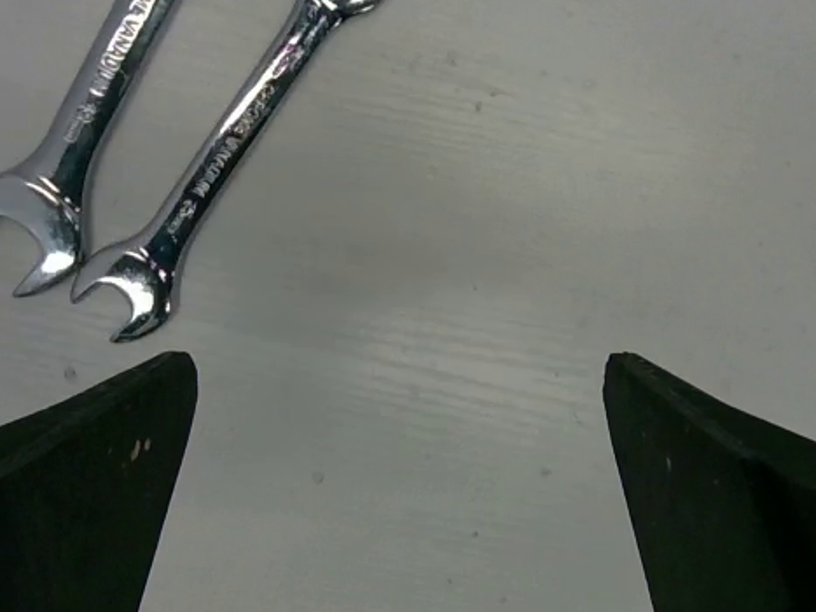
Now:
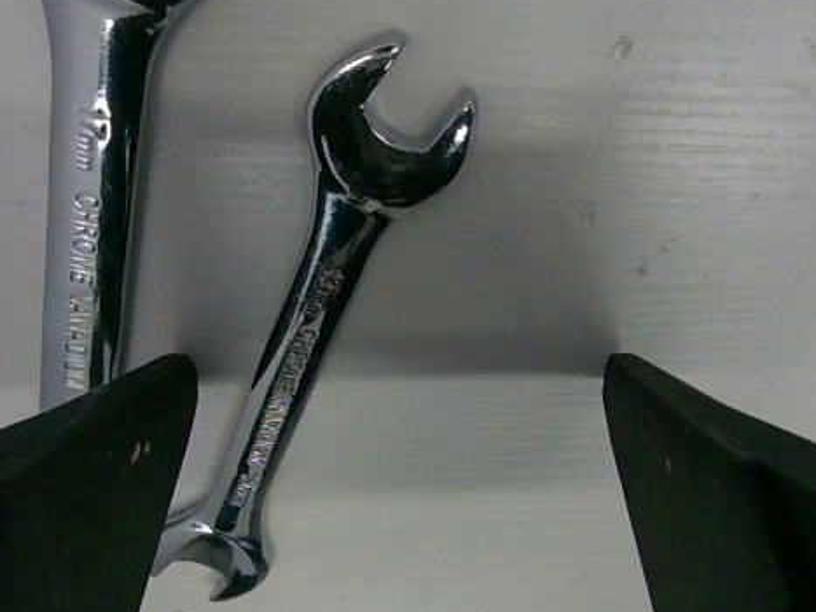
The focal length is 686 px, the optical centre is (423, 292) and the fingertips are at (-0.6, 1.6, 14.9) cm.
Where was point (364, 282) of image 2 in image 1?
[314, 61]
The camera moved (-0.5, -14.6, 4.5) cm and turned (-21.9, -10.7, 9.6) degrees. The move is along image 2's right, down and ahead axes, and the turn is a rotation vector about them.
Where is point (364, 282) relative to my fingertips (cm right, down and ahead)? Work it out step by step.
Same point in image 1: (314, 61)
Lens distortion: small
Without the rotation = (314, 61) rotated by (21.9, 10.7, -9.6) degrees = (364, -267)
Disparity in y = -267 - 282 = -549 px
Pixels from centre = -267 - 292 = -559 px
Depth = (focal length × move down - pixels from centre × move ahead) / disparity = (686 × (-14.6) - (-559) × 4.5) / (-549) = (-10015.6 - (-2515.5)) / (-549) = -7500.1 / (-549) = 13.7 cm
Right of the camera = (x - centre x) × depth / focal length = (364 - 423) × 13.7 / 686 = -1.2 cm
Down from the camera = (y - centre y) × depth / focal length = (282 - 292) × 13.7 / 686 = -0.2 cm
Offset = (right, down, depth) - fingertips = (-1.2, -0.2, 13.7) - (-0.6, 1.6, 14.9) = (-0.6, -1.8, -1.2) cm
Would the fingertips close on that exact spot? no
